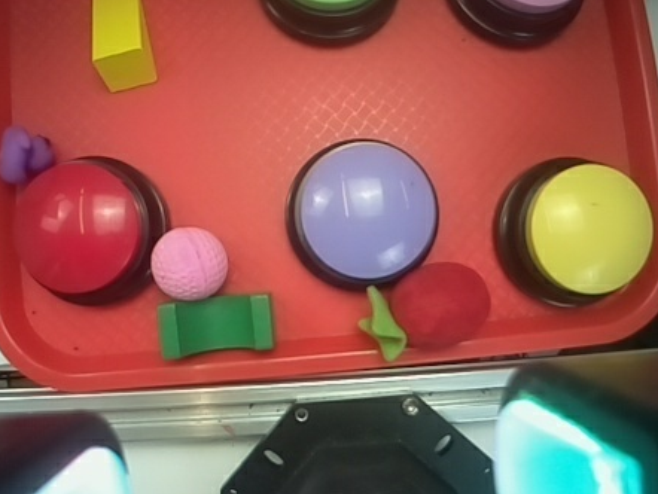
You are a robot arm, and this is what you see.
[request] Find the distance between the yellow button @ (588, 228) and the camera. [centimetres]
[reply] 28.9
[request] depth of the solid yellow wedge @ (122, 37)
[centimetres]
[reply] 30.4
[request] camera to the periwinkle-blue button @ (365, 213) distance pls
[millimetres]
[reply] 295
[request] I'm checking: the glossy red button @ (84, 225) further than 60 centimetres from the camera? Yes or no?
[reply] no
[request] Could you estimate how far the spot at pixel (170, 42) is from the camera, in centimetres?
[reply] 32.8
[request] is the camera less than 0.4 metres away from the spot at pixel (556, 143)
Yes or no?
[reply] yes
